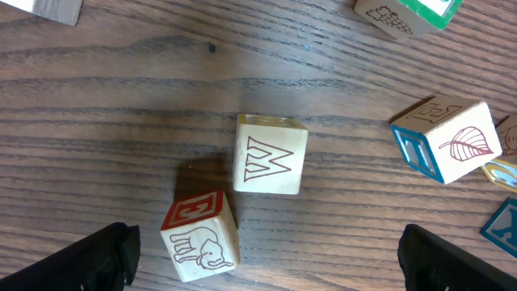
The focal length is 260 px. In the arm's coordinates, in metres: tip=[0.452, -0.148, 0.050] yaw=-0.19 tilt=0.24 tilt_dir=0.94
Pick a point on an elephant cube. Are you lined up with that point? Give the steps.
Elephant cube: pixel (200, 236)
Going straight down, the gripper lands at: (248, 183)
Gap right in the image: about -0.024 m
Gap up in the image: about -0.014 m
Image right, in the arm's axes = (cos(yaw), sin(yaw)) = (cos(-0.19), sin(-0.19)) = (0.982, -0.189)
Image up, in the arm's axes = (-sin(yaw), cos(yaw)) = (0.189, 0.982)
Move = gap right * image right + gap up * image up = -0.024 * (0.982, -0.189) + (-0.014) * (0.189, 0.982) = (-0.026, -0.009) m
Target = tip + move = (0.452, -0.148) + (-0.026, -0.009) = (0.426, -0.157) m
Distance to move = sqrt((-0.026)^2 + (-0.009)^2) = 0.028 m
Lined up (within 0.02 m)? 0.028 >= 0.02, so no
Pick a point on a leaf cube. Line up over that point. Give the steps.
Leaf cube: pixel (444, 139)
Going straight down, the gripper lands at: (248, 183)
Gap right in the image: about 0.088 m
Gap up in the image: about 0.031 m
Image right, in the arm's axes = (cos(yaw), sin(yaw)) = (cos(-0.19), sin(-0.19)) = (0.982, -0.189)
Image up, in the arm's axes = (-sin(yaw), cos(yaw)) = (0.189, 0.982)
Move = gap right * image right + gap up * image up = 0.088 * (0.982, -0.189) + 0.031 * (0.189, 0.982) = (0.092, 0.014) m
Target = tip + move = (0.452, -0.148) + (0.092, 0.014) = (0.544, -0.134) m
Distance to move = sqrt(0.092^2 + 0.014^2) = 0.093 m
Already lined up (within 0.02 m)? 0.093 >= 0.02, so no
